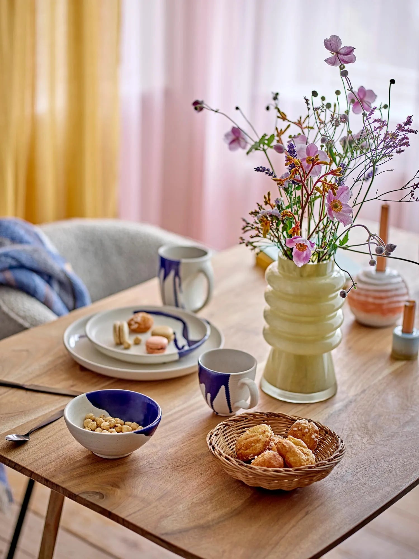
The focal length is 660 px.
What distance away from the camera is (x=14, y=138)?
230 cm

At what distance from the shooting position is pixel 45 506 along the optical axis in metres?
1.80

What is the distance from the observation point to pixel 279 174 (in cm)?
266

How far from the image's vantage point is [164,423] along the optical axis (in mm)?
928

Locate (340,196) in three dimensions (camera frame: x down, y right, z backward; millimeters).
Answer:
(-98, 155, -779)

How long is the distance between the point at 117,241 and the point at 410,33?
1208 mm

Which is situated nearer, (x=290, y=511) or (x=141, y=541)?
(x=290, y=511)

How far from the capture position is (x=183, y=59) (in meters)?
2.85

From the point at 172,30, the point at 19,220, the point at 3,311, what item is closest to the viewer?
the point at 3,311

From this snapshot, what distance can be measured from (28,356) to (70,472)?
35 centimetres

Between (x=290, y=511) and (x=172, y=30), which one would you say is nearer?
(x=290, y=511)

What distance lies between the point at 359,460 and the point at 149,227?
1.46 m

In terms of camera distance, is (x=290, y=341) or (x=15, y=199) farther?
(x=15, y=199)

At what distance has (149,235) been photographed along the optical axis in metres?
2.13

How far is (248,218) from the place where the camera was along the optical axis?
283 cm

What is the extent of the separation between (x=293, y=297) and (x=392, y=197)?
1514 mm

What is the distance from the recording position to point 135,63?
2840 millimetres

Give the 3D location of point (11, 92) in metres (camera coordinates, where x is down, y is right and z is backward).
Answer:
(-0.64, -0.67, -2.24)

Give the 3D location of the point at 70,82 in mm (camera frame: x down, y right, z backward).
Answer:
(-762, -537, -2543)

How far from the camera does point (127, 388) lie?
102 centimetres

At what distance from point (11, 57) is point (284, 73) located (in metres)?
1.02

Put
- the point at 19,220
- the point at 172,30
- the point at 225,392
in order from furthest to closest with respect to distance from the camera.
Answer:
the point at 172,30, the point at 19,220, the point at 225,392

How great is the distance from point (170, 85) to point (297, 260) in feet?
7.65
